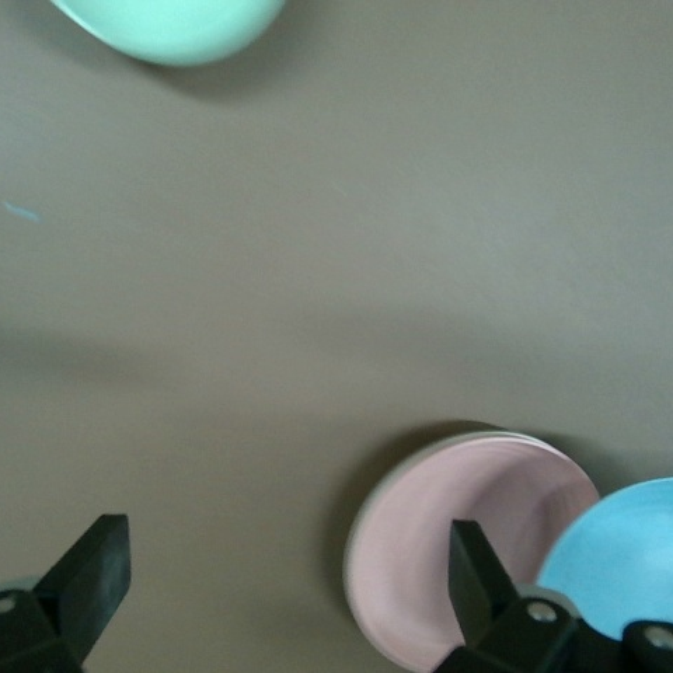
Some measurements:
### Relative to the fingertips, is the blue plate at <670, 550> or the pink plate at <511, 483> nearer?
the pink plate

